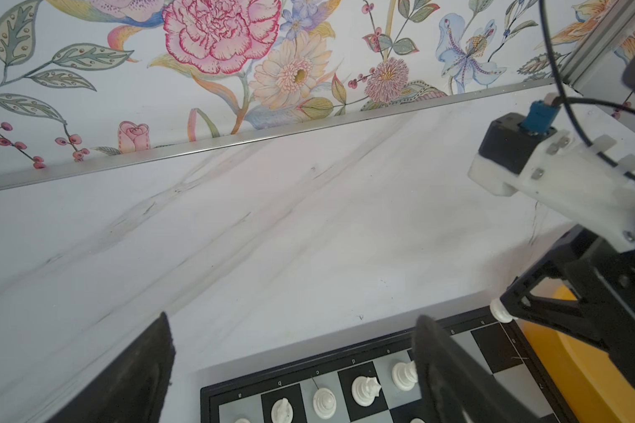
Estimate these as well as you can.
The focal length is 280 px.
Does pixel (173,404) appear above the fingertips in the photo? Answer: No.
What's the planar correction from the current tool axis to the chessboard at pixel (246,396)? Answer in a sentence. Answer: It's 4.0 centimeters left and 18.5 centimeters down.
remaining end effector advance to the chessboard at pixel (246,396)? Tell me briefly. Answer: Around 7.6 centimeters to go.
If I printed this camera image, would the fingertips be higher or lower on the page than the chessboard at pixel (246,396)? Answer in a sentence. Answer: In the camera image, the fingertips appear higher than the chessboard at pixel (246,396).
